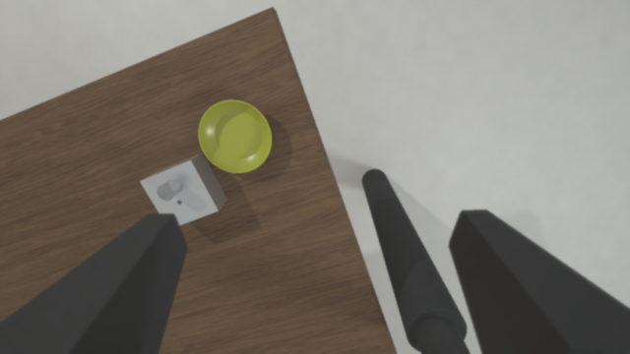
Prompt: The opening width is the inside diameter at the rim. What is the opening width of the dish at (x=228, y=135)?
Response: approximately 9 cm

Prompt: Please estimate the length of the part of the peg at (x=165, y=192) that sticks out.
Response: approximately 2 cm

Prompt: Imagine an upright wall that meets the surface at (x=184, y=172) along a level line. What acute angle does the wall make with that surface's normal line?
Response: approximately 0 deg

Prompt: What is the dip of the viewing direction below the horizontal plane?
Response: approximately 71 deg

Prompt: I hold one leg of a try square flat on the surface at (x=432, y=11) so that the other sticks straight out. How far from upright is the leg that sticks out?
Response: approximately 0 deg

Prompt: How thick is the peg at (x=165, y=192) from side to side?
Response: approximately 2 cm

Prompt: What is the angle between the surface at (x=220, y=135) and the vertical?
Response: approximately 89 deg

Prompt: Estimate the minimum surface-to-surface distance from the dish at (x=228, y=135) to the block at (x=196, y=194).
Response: approximately 1 cm

